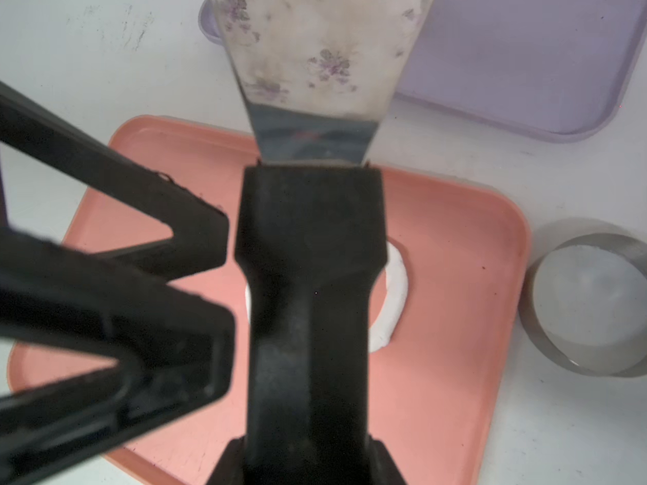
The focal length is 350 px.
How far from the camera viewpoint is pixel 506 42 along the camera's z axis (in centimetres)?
30.9

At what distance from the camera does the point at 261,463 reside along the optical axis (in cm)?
7.1

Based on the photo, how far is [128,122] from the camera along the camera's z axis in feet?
1.137

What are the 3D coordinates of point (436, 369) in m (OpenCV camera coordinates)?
(0.077, 0.082, 0.240)

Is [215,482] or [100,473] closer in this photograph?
[215,482]

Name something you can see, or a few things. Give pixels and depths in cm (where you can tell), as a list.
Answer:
- steel scraper (320,36)
- metal ring cutter (607,303)
- purple tray (551,36): 30.3 cm

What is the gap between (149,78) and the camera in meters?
0.375

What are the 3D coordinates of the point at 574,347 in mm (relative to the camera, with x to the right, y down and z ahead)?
(161, 64, 232)

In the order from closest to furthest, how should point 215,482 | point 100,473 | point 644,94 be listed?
point 215,482 < point 100,473 < point 644,94

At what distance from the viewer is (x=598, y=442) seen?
0.706ft

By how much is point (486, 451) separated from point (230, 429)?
176mm

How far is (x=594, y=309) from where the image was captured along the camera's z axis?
0.237 meters

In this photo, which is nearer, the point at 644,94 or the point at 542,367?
the point at 542,367

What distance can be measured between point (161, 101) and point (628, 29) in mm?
412

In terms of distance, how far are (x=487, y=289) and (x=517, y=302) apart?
0.019 metres

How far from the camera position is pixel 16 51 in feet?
1.428

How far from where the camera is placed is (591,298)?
240 millimetres

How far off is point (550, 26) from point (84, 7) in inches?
20.44
